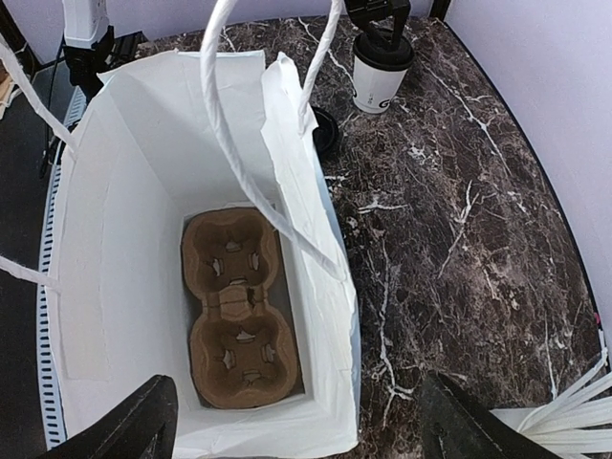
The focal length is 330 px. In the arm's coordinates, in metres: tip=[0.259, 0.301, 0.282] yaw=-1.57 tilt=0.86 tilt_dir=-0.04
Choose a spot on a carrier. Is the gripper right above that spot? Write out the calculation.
Carrier: at (234, 306)
Where the gripper would land: (288, 375)
Gap right in the image ≈ -0.055 m
Gap up in the image ≈ 0.069 m
Image right, in the arm's axes = (cos(yaw), sin(yaw)) = (cos(-1.57), sin(-1.57)) = (0.001, -1.000)
Image up, in the arm's axes = (-sin(yaw), cos(yaw)) = (1.000, 0.001)
Move = gap right × image right + gap up × image up = -0.055 × (0.001, -1.000) + 0.069 × (1.000, 0.001) = (0.069, 0.055) m
New position = tip + move = (0.259, 0.301) + (0.069, 0.055) = (0.328, 0.356) m
Length of the move = √(0.069² + 0.055²) = 0.088 m
Lined up (within 0.02 m)? 0.088 ≥ 0.02, so no
